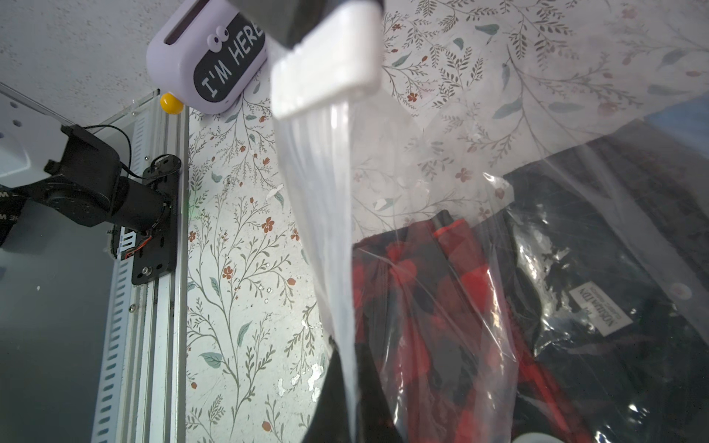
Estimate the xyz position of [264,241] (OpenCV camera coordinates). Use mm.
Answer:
(-114, 30, 326)

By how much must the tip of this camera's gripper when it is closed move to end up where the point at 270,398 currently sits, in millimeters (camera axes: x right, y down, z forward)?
(-85, 126, 163)

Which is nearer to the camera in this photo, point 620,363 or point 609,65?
point 620,363

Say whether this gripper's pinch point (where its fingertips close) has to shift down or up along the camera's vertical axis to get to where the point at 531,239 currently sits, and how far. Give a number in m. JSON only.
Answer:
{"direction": "up", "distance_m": 0.030}

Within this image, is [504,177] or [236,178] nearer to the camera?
[504,177]

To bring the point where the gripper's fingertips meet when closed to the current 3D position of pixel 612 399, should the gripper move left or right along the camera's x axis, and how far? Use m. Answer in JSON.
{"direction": "right", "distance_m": 0.190}

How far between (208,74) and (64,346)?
440 mm

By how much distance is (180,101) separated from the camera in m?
0.404

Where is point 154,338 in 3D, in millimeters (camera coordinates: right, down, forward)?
(-261, 150, 328)

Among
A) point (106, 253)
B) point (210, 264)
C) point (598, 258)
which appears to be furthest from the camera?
point (106, 253)

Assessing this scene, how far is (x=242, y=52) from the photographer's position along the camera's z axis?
0.412m

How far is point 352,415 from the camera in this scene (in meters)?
0.063

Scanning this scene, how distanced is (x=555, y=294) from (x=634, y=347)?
0.055 m

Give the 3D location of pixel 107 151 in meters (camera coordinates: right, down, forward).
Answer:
(-0.307, -0.077, 0.310)

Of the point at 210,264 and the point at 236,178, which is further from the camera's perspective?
the point at 236,178

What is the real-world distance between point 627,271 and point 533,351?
9.9 centimetres

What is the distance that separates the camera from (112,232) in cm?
42.1

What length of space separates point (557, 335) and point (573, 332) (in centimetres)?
1.2

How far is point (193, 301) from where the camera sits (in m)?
0.328

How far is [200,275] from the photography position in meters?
0.338

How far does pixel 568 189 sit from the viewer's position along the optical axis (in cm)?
24.1

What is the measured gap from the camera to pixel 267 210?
343mm

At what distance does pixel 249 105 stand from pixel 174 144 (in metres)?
0.163

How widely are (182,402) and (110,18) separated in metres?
0.589

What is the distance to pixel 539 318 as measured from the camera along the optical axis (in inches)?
8.29

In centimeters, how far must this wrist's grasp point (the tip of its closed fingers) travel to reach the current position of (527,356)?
18.9

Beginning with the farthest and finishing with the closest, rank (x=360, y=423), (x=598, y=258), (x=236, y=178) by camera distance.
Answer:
1. (x=236, y=178)
2. (x=598, y=258)
3. (x=360, y=423)
